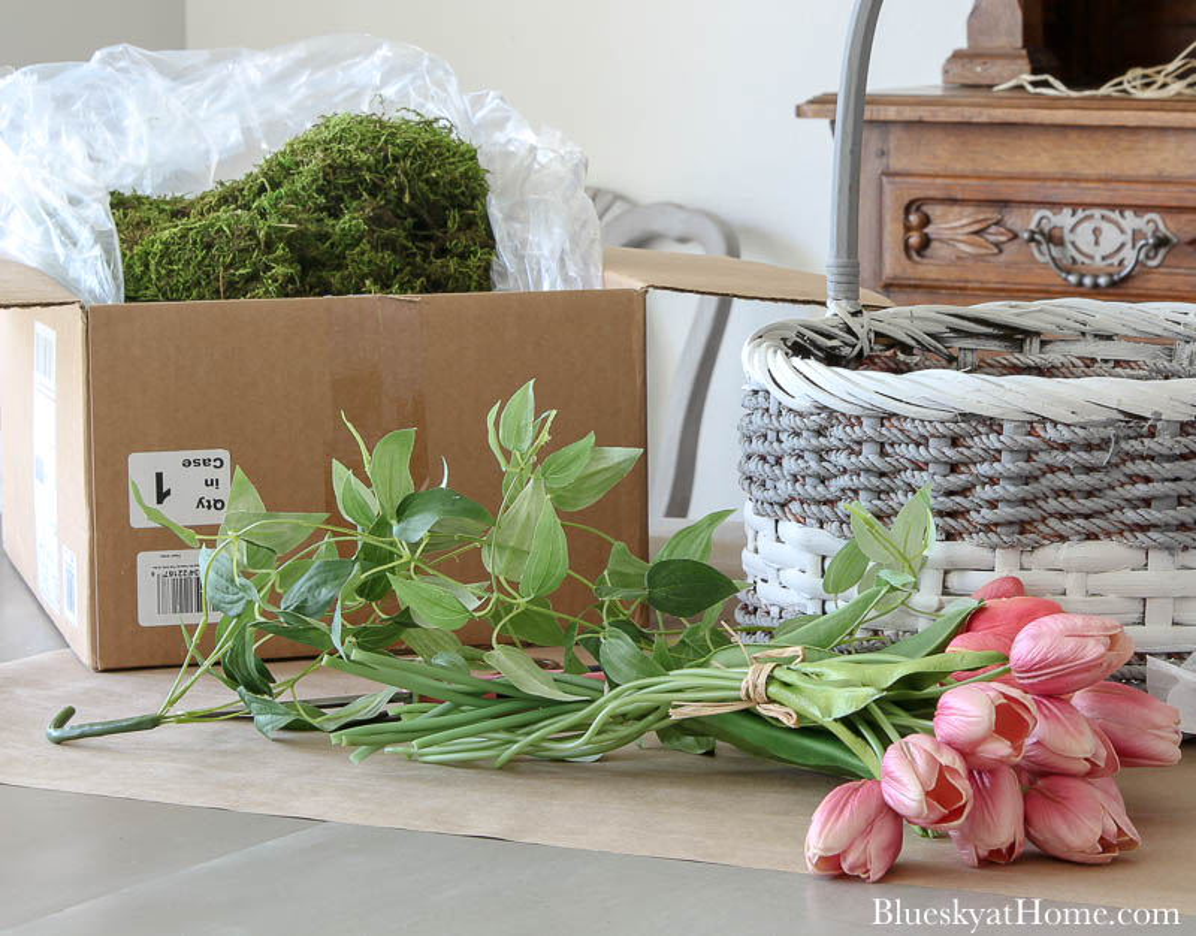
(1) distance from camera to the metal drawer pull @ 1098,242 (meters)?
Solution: Depth: 2.078 m.
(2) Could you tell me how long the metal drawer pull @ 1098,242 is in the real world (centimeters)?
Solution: Somewhere around 13.5 cm.
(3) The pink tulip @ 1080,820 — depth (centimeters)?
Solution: Estimated at 95.2 cm.
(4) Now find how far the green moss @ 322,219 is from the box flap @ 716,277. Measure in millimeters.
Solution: About 226 mm apart.
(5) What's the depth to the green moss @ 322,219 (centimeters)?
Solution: Around 129.8 cm.
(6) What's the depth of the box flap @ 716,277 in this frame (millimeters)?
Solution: The camera is 1340 mm from the box flap @ 716,277.
